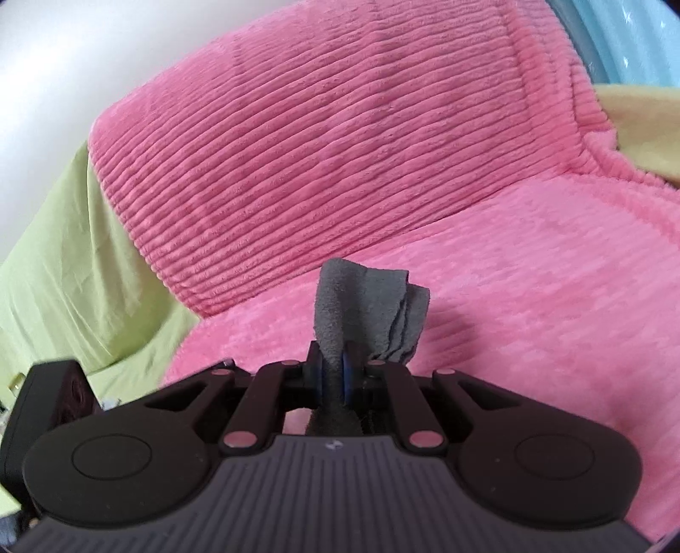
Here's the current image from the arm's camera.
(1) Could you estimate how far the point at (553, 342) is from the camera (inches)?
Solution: approximately 8.0 inches
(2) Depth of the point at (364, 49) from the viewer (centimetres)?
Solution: approximately 36.6 centimetres
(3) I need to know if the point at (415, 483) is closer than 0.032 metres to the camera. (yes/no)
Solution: no
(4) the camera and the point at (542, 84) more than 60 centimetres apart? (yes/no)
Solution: no
